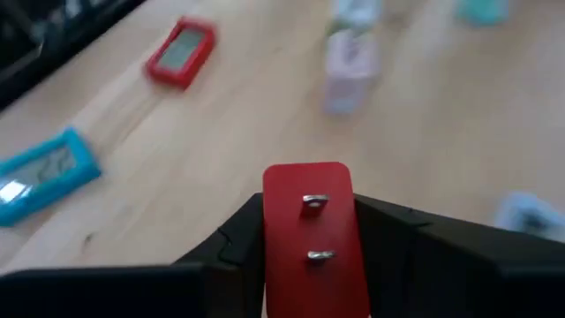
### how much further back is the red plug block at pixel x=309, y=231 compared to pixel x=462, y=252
Approximately 41 mm.

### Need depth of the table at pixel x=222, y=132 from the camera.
Estimated at 213 mm.

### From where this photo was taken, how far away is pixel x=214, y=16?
Its depth is about 272 mm.

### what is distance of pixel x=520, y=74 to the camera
258 mm, roughly.

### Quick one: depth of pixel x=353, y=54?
195 mm, roughly.

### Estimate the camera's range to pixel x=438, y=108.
Estimated at 235 mm.

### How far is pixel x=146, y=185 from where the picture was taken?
Roughly 191 mm from the viewpoint.

